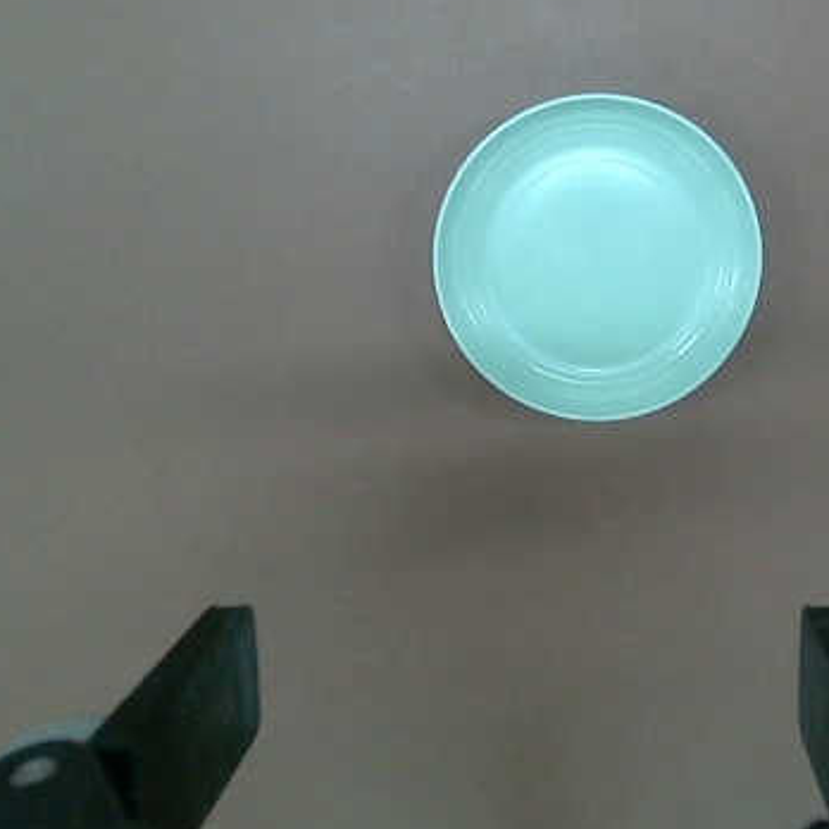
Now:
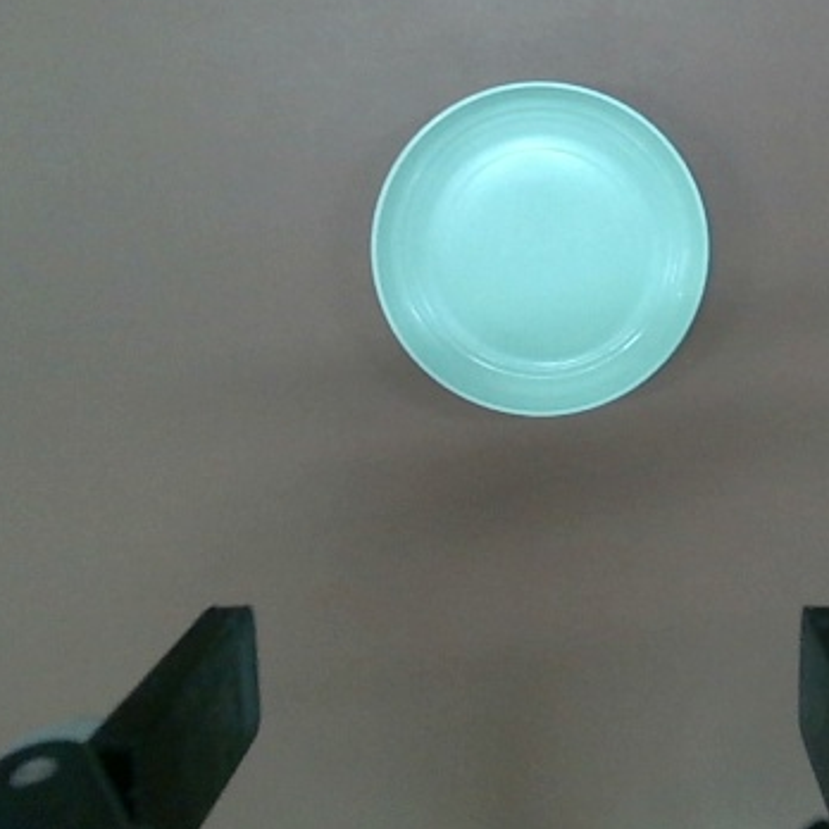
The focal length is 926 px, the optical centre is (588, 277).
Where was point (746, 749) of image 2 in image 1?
[765, 762]
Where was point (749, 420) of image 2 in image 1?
[788, 436]
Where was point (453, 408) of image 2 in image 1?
[500, 408]
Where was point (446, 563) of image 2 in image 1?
[483, 561]
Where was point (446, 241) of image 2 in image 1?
[505, 244]
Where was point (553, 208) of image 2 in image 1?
[611, 217]
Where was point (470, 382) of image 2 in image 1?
[520, 383]
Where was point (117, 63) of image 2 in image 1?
[196, 52]
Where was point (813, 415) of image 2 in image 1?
out of view
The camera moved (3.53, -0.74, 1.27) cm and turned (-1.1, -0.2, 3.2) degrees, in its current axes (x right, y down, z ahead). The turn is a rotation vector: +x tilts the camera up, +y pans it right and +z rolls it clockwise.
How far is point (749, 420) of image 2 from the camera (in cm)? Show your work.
Match in image 1: (788, 436)
Lens distortion: small
Corrected for the turn = (788, 436) rotated by (1.1, 0.2, -3.2) degrees = (799, 406)
Parallax in x = 799 - 749 = 50 px
Pixels from centre = 799 - 588 = 211 px
Depth = (focal length * move right - pixels from centre * move ahead) / parallax = (926 * 3.53 - 211 * 1.27) / 50 = (3268.78 - 267.97) / 50 = 3000.81 / 50 = 60.0 cm
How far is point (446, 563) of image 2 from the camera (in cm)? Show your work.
Match in image 1: (483, 561)
Lens distortion: small
Corrected for the turn = (483, 561) rotated by (1.1, 0.2, -3.2) degrees = (502, 547)
Parallax in x = 502 - 446 = 56 px
Pixels from centre = 502 - 588 = -86 px
Depth = (focal length * move right - pixels from centre * move ahead) / parallax = (926 * 3.53 - (-86) * 1.27) / 56 = (3268.78 - (-109.22)) / 56 = 3378 / 56 = 60.3 cm
